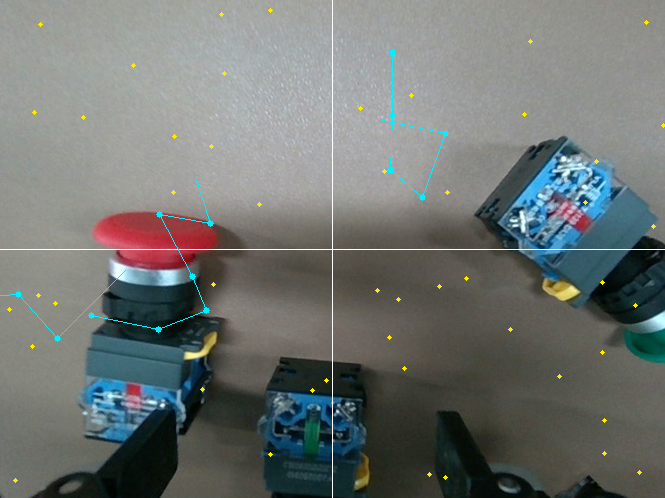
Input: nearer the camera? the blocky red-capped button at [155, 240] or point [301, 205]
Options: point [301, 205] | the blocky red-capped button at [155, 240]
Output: the blocky red-capped button at [155, 240]
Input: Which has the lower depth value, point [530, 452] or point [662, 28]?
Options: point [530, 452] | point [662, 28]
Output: point [662, 28]
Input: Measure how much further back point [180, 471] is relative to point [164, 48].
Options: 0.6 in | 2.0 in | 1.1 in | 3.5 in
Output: 1.1 in
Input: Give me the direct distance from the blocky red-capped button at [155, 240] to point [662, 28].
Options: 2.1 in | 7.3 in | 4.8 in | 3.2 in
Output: 7.3 in
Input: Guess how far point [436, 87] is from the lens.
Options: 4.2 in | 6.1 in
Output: 6.1 in
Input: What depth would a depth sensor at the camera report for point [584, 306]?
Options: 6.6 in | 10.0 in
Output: 6.6 in
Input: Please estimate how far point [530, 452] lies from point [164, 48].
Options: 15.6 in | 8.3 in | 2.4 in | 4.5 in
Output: 8.3 in
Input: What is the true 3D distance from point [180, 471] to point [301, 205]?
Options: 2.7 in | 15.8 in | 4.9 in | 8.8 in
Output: 4.9 in
